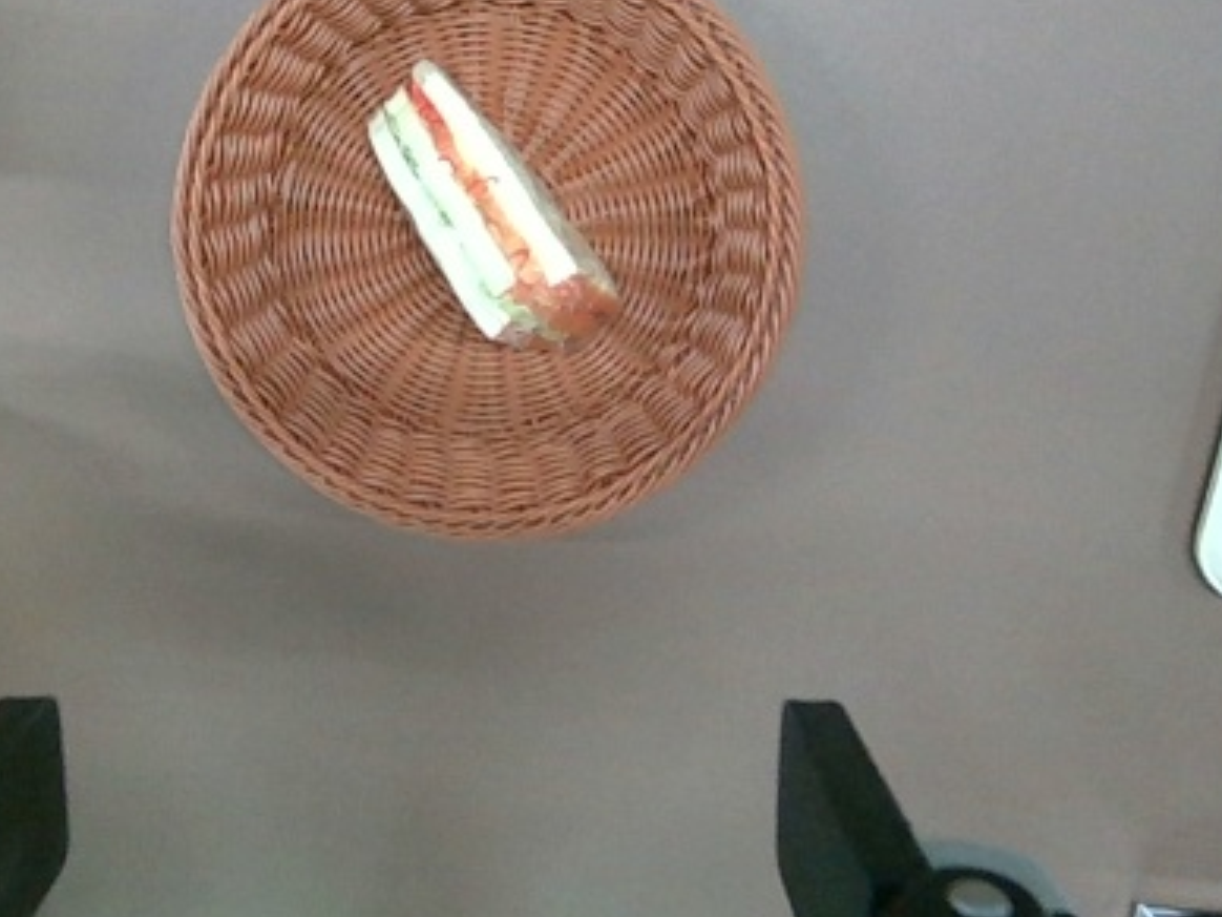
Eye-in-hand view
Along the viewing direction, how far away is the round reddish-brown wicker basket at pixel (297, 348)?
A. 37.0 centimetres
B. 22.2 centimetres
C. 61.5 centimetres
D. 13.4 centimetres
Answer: C.
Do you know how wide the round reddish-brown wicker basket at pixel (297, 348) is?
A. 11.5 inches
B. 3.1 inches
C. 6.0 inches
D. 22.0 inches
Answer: A.
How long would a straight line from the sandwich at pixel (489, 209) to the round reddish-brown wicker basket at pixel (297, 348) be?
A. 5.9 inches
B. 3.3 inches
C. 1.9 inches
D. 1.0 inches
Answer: A.
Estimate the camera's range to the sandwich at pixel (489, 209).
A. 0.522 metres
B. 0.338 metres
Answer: A.
